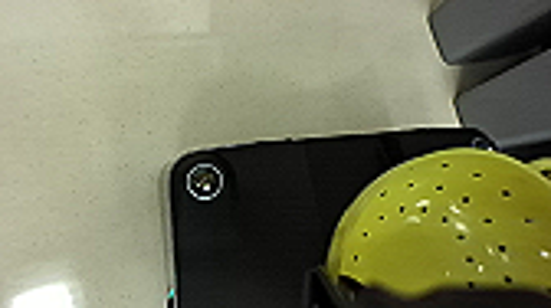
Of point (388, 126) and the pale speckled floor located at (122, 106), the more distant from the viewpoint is point (388, 126).
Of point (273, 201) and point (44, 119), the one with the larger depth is point (44, 119).
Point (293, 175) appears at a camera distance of 49.4 cm.
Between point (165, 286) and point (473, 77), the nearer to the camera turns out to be point (165, 286).
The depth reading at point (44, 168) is 68.1 cm.
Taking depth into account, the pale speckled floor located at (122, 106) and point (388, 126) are 75.7 cm apart.
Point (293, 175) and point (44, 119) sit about 62.5 cm from each other.
